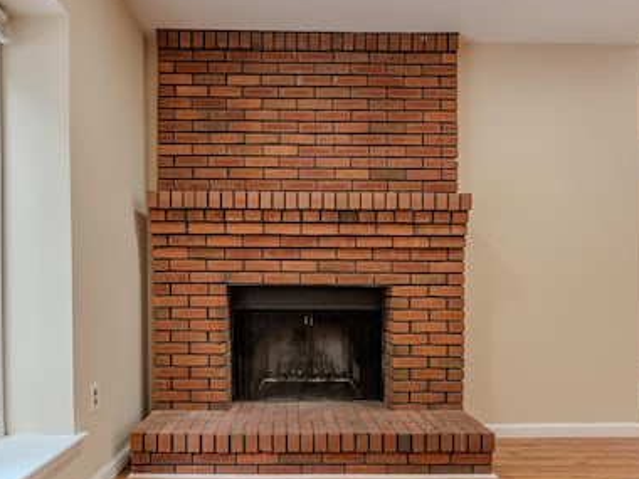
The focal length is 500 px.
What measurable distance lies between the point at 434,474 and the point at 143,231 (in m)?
1.96

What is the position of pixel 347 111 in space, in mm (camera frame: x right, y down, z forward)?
(156, -715, 2856)

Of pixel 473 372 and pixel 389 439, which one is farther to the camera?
pixel 473 372

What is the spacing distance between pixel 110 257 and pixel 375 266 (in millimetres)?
1362

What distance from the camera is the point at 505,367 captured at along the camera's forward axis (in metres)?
2.88

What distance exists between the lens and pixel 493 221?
293cm

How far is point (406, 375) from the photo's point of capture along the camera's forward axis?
8.90ft

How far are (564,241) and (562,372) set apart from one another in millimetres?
770

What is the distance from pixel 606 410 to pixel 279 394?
6.32ft

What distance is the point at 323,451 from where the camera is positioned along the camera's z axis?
227 centimetres

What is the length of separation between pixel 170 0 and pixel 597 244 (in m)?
2.69

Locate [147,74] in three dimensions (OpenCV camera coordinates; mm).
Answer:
(-974, -922, 2846)

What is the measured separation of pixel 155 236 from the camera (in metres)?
2.66

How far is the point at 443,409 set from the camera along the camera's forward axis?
8.85 feet

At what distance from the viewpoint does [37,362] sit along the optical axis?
1.79 m

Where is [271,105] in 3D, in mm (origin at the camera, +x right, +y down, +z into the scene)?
(-270, -747, 2829)

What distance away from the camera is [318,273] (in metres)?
2.73

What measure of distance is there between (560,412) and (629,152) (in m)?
1.58

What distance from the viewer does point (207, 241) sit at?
269 centimetres

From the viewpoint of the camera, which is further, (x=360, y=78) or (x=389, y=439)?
(x=360, y=78)
